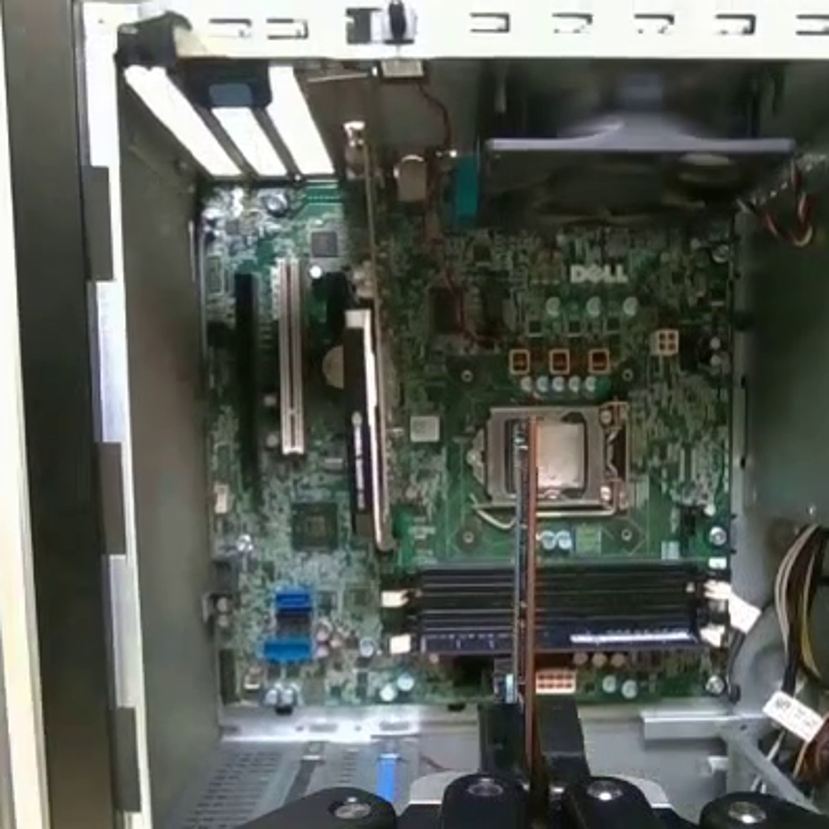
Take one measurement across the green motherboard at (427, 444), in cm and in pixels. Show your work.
True span ≈ 24.4 cm
Opposite edges: (210, 444), (729, 444)
Span in pixels = 729 − 210 = 519 px
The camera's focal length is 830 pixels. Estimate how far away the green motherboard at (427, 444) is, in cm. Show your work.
Depth = focal length × true span ÷ span in pixels = 830 × 24.4 ÷ 519 = 39.0 cm
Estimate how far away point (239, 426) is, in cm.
38.0
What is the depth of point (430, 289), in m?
0.381
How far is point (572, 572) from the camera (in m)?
0.390
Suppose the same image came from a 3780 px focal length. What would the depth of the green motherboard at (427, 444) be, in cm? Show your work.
Depth = focal length × true span ÷ span in pixels = 3780 × 24.4 ÷ 519 = 177.7 cm
